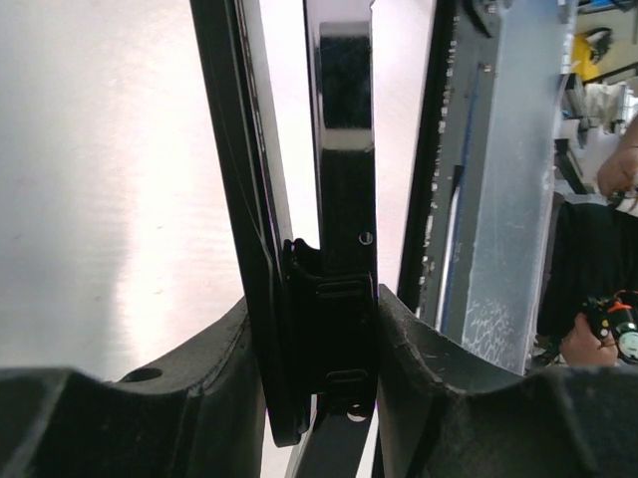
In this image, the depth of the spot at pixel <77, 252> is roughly 14.5 cm.
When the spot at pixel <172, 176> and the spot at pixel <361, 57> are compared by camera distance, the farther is the spot at pixel <172, 176>.
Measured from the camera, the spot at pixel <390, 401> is 10.8 cm away.
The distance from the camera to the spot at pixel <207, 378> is 7.1 cm.
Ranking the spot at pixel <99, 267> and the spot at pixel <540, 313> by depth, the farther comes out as the spot at pixel <540, 313>.
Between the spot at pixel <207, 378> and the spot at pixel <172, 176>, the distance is 11.7 cm.
